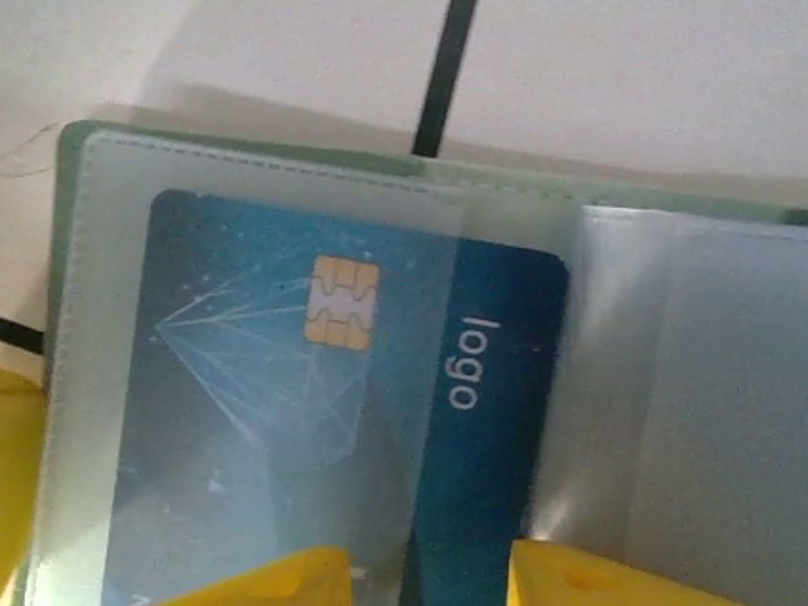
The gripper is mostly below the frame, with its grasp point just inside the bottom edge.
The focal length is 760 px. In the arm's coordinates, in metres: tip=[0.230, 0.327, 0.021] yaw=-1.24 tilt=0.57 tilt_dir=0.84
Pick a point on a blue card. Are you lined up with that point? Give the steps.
Blue card: at (319, 397)
Going straight down, the gripper lands at: (432, 583)
Error right in the picture ≈ -0.014 m
Error up in the picture ≈ 0.023 m
Picture right, in the arm's axes = (cos(yaw), sin(yaw)) = (cos(-1.24), sin(-1.24)) = (0.325, -0.946)
Picture up, in the arm's axes = (-sin(yaw), cos(yaw)) = (0.946, 0.325)
Move = error right × picture right + error up × picture up = -0.014 × (0.325, -0.946) + 0.023 × (0.946, 0.325) = (0.017, 0.021) m
Goal = tip + move = (0.230, 0.327) + (0.017, 0.021) = (0.247, 0.348) m
Length of the move = √(0.017² + 0.021²) = 0.027 m
Lined up (within 0.02 m)? 0.027 ≥ 0.02, so no
